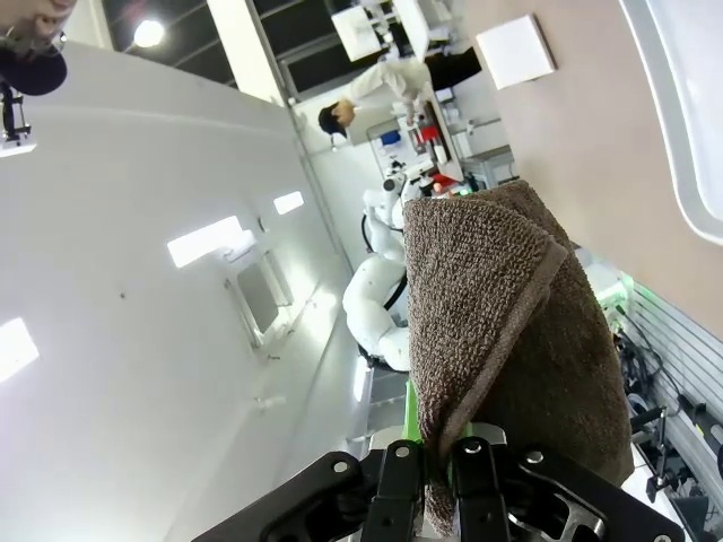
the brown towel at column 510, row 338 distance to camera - 0.11 metres
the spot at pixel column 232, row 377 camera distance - 2.63 metres
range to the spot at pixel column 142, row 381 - 1.87 metres
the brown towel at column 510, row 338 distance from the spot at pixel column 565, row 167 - 0.73 metres
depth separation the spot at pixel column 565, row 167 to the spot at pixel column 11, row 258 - 0.60 metres
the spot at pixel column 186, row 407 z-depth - 2.12 metres
